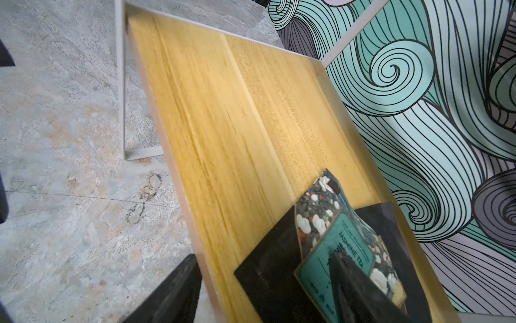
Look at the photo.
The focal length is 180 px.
In the wrist camera view, aligning the jaws with the jasmine tea bag @ (335,232) takes a move of 4.2 centimeters to the right and 0.4 centimeters up.
To line the gripper up with the dark sachet @ (387,221), it needs to move 10.6 centimeters to the right.
The forward distance from the fingertips along the gripper's pointing direction to the jasmine tea bag @ (335,232) is 1.6 centimeters.
The fingertips would draw even with the dark sachet @ (387,221) after a forward move of 5.5 centimeters.
